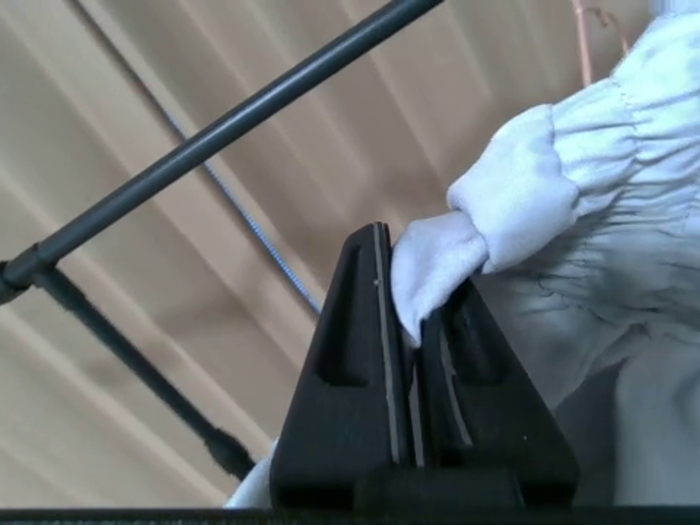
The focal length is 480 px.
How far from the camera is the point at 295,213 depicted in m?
0.637

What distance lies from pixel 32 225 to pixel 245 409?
43.2cm

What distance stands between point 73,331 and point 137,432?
230 mm

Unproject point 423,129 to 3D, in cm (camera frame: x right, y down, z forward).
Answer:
(9.0, -16.2, 57.4)

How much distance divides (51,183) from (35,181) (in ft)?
0.057

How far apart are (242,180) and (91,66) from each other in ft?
0.661

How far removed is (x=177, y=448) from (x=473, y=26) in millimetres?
835

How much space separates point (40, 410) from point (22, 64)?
1.871ft

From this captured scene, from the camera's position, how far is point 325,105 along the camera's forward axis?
1.818 ft

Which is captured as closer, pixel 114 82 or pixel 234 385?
pixel 114 82

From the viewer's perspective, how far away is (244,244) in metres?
0.656

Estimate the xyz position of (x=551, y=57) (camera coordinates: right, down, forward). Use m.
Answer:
(0.237, -0.240, 0.547)

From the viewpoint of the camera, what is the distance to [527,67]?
0.549 metres

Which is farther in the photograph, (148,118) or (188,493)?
(188,493)

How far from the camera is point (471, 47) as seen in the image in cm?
52.3

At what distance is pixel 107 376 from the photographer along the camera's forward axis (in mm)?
778

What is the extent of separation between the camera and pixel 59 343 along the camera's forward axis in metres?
0.736

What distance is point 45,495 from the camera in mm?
914

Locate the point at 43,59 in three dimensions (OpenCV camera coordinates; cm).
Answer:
(-32.9, -21.9, 51.2)

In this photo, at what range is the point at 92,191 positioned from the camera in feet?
2.030
